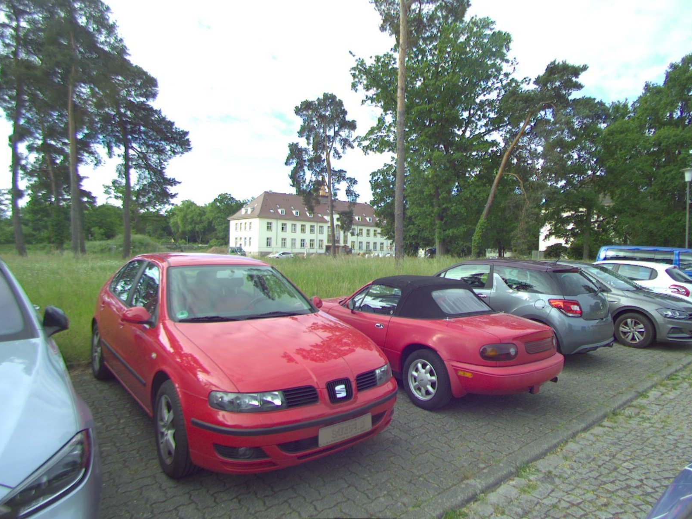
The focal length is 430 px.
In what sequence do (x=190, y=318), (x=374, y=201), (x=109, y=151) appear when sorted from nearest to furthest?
(x=190, y=318), (x=109, y=151), (x=374, y=201)

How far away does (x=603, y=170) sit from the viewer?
49.6 metres

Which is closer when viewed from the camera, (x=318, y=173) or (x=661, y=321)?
(x=661, y=321)

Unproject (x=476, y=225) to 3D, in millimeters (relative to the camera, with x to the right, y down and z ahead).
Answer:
(13574, -3397, 44243)

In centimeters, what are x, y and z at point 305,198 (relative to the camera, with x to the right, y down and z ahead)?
(-524, -762, 5595)

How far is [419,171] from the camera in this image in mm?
45880

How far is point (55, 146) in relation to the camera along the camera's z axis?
46278 millimetres

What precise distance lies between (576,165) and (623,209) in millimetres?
7401

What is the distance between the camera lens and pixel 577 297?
591cm

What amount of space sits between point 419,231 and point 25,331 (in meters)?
67.2

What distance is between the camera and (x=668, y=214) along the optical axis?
52.1m

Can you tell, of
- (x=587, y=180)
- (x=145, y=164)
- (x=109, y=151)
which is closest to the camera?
(x=109, y=151)

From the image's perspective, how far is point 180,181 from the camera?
46198 millimetres

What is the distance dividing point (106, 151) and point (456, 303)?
41450 millimetres

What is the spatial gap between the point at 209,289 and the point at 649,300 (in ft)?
24.0

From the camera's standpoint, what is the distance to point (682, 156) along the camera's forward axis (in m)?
50.1

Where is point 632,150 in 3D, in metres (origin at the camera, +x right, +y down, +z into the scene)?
(37.33, -13.66, 55.00)

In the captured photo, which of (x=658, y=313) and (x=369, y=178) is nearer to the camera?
(x=658, y=313)

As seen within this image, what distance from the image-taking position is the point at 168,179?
44.8m

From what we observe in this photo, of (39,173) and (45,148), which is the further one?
(39,173)

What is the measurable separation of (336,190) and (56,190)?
31.4 m

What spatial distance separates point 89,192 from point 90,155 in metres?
5.50

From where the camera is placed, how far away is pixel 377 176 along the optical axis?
7591 cm
